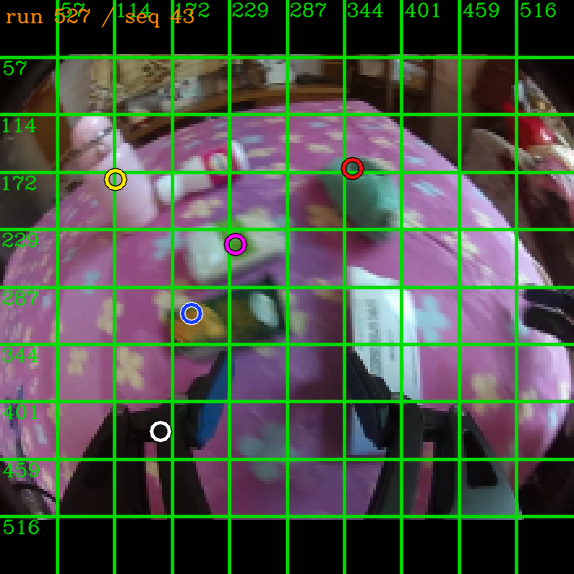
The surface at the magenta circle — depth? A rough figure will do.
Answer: I'd estimate 17 centimetres.
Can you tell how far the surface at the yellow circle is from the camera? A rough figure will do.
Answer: The camera is 15 centimetres from the surface at the yellow circle.
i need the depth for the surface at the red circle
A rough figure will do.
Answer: It's about 18 centimetres away.
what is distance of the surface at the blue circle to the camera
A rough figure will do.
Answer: Depth: 15 centimetres.
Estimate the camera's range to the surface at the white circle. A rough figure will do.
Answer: The camera is 5 centimetres from the surface at the white circle.
